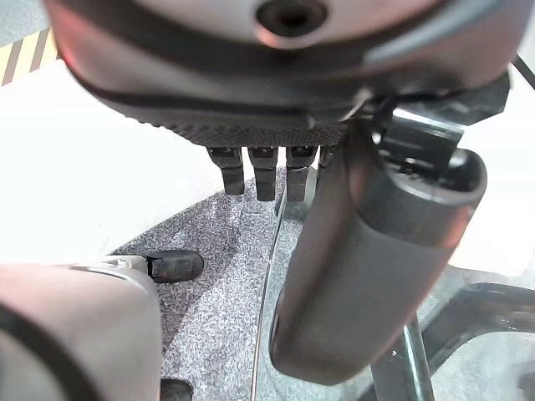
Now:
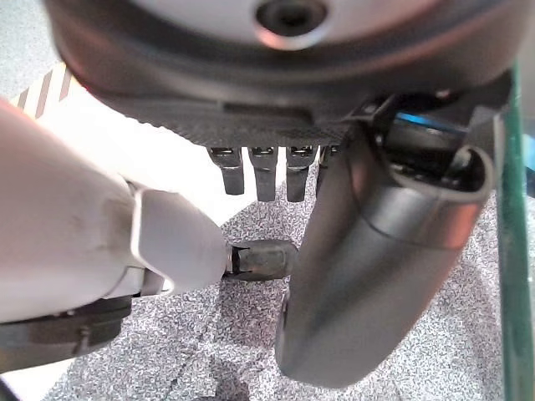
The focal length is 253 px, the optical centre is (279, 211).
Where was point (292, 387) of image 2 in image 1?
[188, 366]
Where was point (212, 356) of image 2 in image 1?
hidden
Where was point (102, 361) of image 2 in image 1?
hidden
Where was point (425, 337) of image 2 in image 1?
hidden
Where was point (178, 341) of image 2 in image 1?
hidden
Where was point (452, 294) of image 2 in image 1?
hidden
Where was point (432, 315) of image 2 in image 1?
hidden
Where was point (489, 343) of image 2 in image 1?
hidden
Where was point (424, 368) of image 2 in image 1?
hidden
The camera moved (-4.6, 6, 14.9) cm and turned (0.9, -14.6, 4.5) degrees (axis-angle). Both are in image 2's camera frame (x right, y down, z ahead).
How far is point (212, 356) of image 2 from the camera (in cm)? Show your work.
Match in image 1: hidden, so can't triangulate
Depth by eye ≈ 42.4 cm
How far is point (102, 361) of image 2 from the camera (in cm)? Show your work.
Match in image 1: hidden, so can't triangulate
Depth by eye ≈ 42.8 cm
